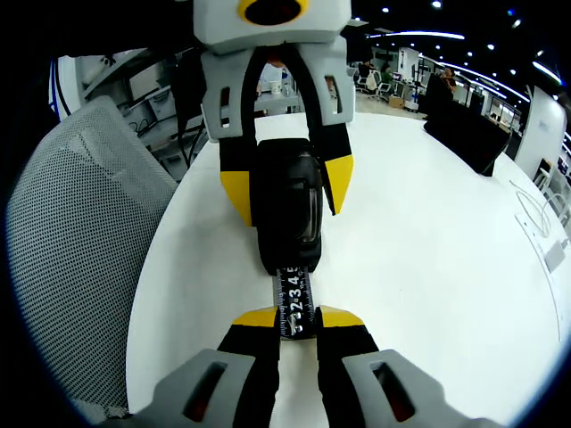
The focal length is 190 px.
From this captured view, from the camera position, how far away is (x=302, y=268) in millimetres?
136

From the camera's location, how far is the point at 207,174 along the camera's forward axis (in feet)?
0.861

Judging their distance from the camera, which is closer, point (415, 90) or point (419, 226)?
point (419, 226)

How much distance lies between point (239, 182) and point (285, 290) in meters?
0.081

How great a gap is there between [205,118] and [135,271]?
19.1 centimetres

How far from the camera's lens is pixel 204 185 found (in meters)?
0.243

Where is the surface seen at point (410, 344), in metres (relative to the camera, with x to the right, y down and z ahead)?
(0.087, 0.093, 0.096)

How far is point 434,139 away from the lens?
35.2 cm

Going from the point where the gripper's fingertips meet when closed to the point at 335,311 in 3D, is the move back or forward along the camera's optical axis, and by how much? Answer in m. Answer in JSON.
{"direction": "back", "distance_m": 0.031}

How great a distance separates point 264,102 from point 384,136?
0.707 m

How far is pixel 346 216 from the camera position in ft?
0.615

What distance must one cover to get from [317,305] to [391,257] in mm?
79

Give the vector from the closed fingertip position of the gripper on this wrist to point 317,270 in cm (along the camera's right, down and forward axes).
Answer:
(1.5, -2.0, 2.3)

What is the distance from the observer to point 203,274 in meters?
0.149

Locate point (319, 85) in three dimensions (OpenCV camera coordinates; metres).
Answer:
(0.016, -0.081, 0.093)

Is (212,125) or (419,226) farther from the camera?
(419,226)

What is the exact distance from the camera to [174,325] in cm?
11.4

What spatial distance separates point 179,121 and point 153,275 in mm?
1054

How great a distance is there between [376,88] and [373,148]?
466.7 cm

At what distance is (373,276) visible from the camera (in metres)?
0.140

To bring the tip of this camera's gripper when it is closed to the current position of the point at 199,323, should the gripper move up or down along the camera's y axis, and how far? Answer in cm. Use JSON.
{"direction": "down", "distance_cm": 1.9}

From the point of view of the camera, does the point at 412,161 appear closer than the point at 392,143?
Yes

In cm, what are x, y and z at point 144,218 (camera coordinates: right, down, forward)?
(-19.5, 0.0, 19.4)

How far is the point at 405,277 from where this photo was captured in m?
0.135

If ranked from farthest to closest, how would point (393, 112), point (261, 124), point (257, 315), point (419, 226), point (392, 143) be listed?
point (393, 112)
point (261, 124)
point (392, 143)
point (419, 226)
point (257, 315)

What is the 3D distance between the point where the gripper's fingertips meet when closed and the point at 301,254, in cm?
3.8

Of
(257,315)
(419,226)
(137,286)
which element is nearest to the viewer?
(257,315)
